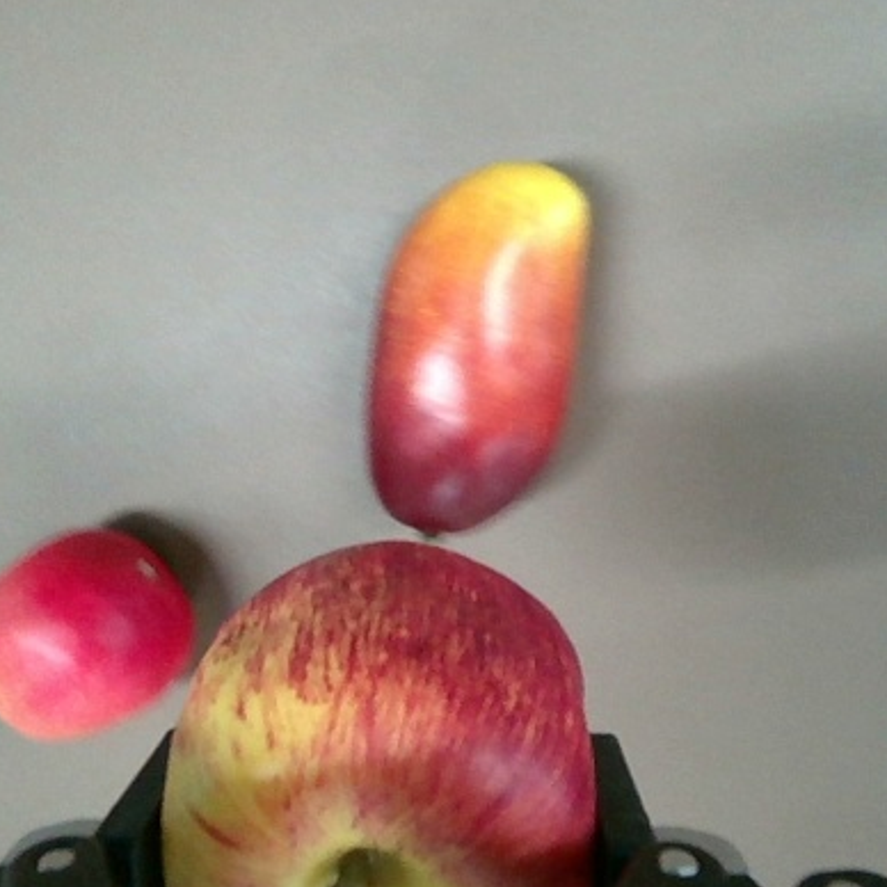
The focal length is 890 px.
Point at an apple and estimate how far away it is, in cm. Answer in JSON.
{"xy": [380, 810], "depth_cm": 11.6}
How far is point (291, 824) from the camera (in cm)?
11.6
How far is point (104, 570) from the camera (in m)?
0.32
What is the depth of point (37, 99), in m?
0.33
